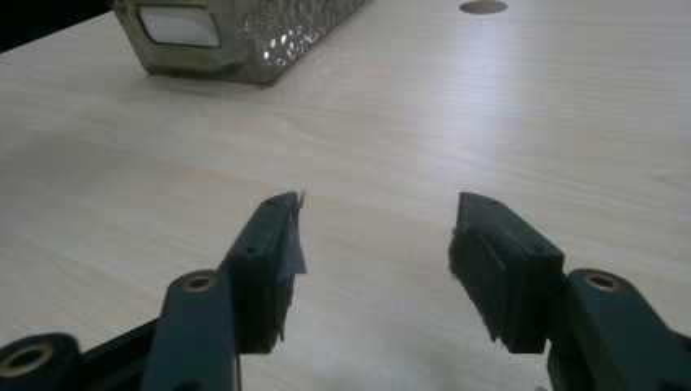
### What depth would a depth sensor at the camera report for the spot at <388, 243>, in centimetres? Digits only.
16.5

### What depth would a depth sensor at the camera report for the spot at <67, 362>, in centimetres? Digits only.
5.1

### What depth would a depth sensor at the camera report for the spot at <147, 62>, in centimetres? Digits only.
32.4

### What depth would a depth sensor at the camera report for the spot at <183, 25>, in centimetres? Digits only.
27.8

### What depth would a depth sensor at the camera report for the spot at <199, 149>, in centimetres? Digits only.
23.7

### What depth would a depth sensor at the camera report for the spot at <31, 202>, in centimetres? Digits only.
21.4

